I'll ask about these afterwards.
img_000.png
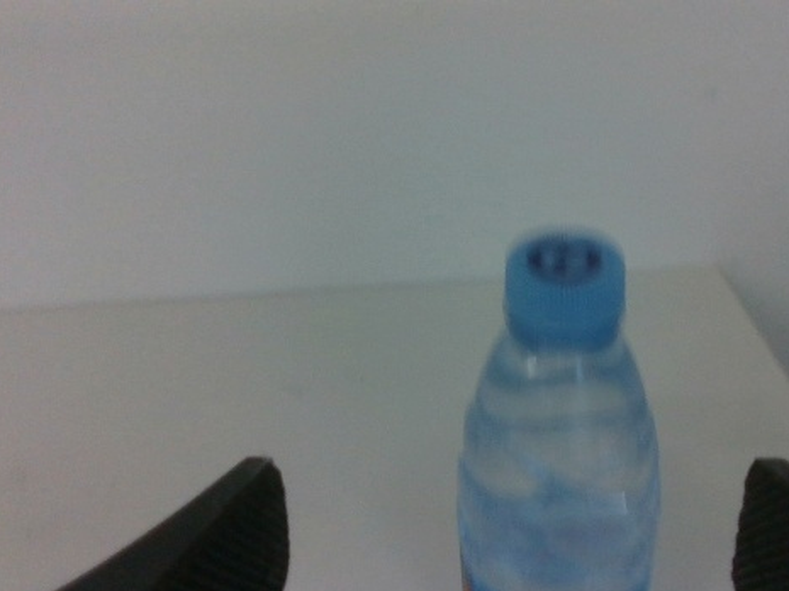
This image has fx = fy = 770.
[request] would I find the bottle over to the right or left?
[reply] right
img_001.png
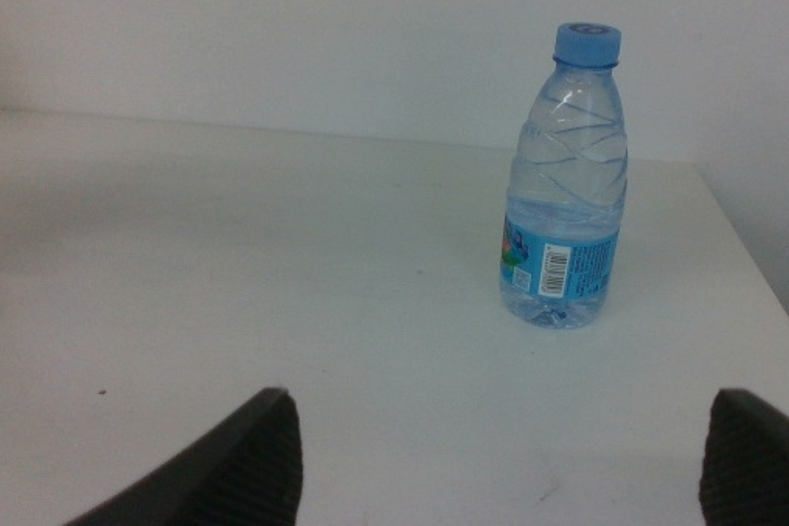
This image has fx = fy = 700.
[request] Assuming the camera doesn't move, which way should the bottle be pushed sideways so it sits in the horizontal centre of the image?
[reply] left
